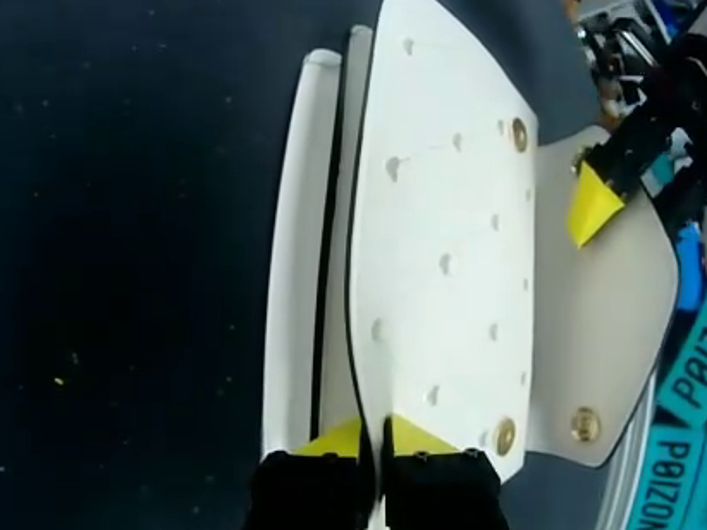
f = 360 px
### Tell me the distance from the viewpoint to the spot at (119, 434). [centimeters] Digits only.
9.5

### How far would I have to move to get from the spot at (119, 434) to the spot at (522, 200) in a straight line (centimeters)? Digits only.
20.9

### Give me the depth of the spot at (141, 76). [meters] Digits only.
0.110

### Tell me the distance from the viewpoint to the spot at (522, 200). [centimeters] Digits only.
17.7

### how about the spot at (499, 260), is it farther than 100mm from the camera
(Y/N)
Y.

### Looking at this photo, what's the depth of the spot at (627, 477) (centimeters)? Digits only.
56.1

